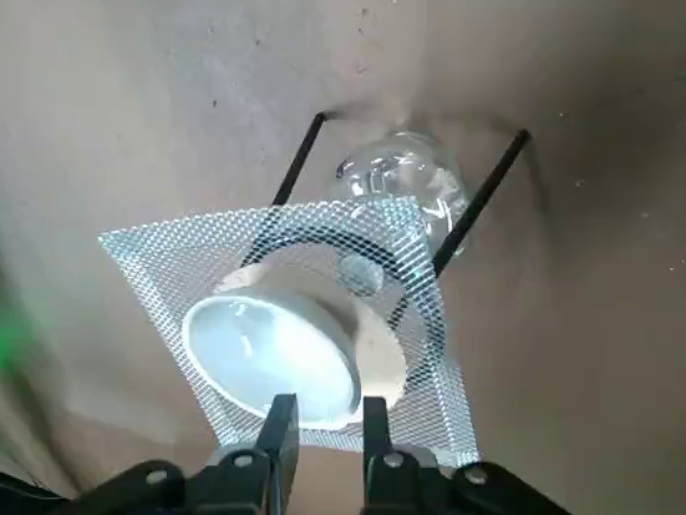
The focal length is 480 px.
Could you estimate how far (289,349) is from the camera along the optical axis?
0.160m

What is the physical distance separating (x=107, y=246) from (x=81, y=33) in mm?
183

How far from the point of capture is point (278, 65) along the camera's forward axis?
0.261m

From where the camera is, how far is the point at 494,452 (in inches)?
15.01

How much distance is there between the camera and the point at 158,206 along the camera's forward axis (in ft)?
1.170

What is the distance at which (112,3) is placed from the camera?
0.276 meters

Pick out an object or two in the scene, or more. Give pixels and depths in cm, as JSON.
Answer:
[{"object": "crucible", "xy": [284, 346], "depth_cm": 16.0}]

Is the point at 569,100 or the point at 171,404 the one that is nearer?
the point at 569,100

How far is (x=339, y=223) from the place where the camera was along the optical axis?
152 millimetres

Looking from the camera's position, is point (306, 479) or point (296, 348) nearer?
point (296, 348)

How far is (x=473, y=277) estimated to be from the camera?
29.4 centimetres

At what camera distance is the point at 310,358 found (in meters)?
0.159

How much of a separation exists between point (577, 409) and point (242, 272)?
26.9 cm

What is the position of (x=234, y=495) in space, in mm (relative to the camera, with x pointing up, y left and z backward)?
(-47, 21, -95)

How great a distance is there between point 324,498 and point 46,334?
34.9cm

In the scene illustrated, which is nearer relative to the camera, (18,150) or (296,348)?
(296,348)

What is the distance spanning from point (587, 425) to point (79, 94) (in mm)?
414

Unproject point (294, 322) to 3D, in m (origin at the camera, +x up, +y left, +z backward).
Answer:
(-0.020, 0.015, -0.150)
